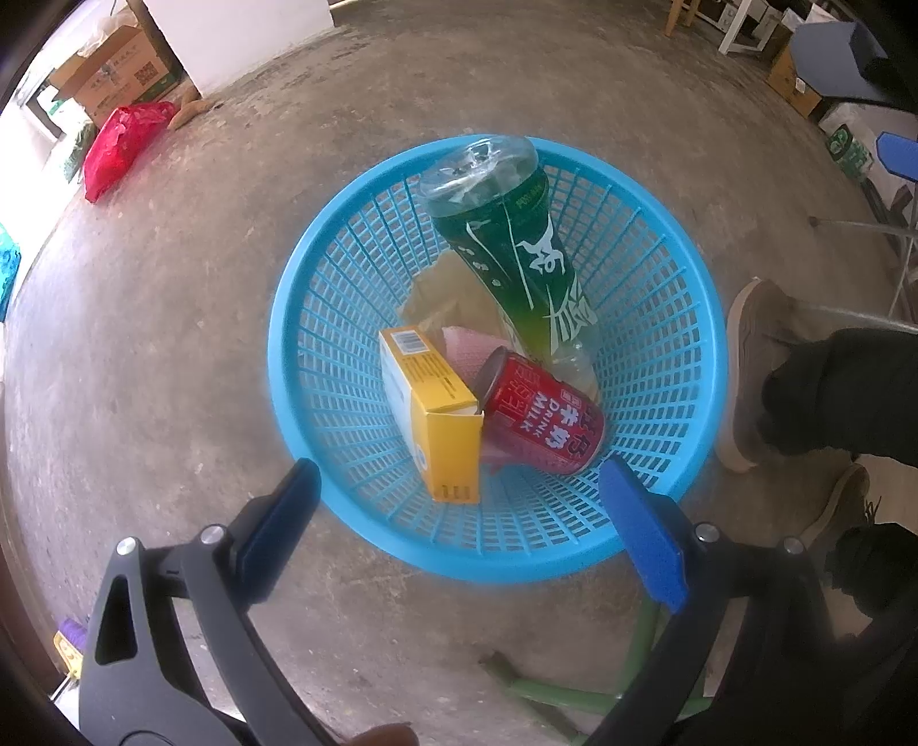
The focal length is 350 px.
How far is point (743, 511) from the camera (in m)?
0.340
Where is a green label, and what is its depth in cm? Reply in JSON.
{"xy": [508, 242], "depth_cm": 17.8}
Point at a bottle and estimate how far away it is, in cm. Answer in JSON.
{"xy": [486, 195], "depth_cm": 15.8}
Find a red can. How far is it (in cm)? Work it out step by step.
Location: (540, 420)
Endpoints: (510, 456), (557, 380)
Size in pixels = √((557 − 510)² + (456 − 380)²) = 89 px
Real size ≈ 6.0 cm
Distance = focal length × real size / size in pixels = 350 × 6.0 / 89 = 23.6 cm
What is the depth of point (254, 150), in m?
0.471
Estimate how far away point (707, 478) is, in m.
0.351
